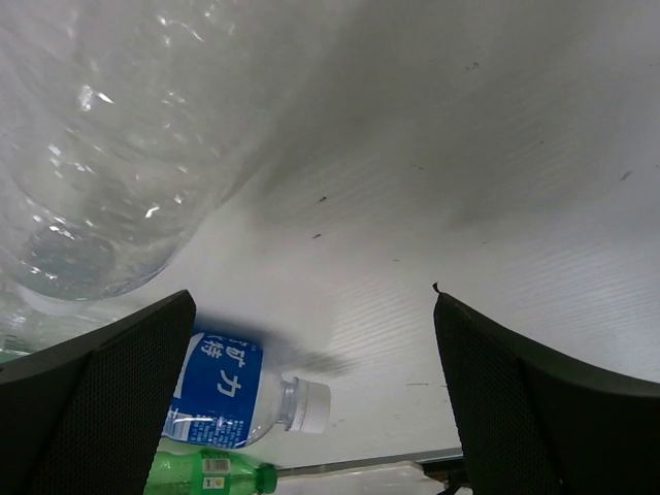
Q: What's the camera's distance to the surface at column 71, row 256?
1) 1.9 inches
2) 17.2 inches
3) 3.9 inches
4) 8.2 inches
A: 4
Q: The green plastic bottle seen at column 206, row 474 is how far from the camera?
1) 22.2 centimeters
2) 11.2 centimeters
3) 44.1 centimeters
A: 3
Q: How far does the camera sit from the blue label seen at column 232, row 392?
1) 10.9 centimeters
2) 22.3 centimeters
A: 2
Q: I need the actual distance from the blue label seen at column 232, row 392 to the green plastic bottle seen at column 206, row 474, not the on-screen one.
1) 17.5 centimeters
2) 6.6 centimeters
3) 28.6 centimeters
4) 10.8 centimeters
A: 3
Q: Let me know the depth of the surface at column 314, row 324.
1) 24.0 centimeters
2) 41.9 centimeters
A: 1
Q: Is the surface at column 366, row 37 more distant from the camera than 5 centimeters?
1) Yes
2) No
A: 1
